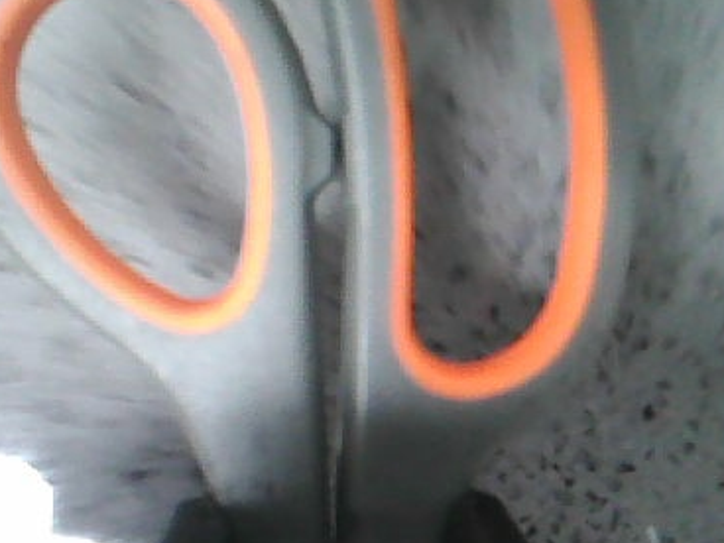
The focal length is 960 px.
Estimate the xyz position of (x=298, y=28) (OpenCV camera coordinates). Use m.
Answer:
(-0.009, -0.035, 0.142)

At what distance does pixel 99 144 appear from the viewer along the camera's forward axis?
0.472ft

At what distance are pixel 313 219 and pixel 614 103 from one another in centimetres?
3.5

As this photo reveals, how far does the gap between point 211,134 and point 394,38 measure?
0.048 meters

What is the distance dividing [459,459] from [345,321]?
20 millimetres

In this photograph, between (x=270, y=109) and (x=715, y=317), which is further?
(x=715, y=317)

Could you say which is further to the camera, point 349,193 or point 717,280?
point 717,280

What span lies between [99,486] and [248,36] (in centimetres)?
7.7

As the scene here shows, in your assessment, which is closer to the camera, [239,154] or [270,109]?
[270,109]

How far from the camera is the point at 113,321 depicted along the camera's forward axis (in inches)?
4.09

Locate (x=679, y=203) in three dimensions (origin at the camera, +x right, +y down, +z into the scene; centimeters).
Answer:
(4.7, -1.0, 14.3)

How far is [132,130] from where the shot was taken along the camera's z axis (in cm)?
14.4

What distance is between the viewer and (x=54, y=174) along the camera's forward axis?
144 mm

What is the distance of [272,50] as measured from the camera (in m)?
0.102

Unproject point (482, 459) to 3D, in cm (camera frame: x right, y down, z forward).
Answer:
(1.4, 2.1, 10.9)

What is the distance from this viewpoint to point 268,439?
0.105m

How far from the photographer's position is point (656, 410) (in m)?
0.144

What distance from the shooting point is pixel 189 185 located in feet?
0.473

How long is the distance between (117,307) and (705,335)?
8.7 centimetres

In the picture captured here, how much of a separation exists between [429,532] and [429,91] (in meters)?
0.066

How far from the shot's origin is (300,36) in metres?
0.142
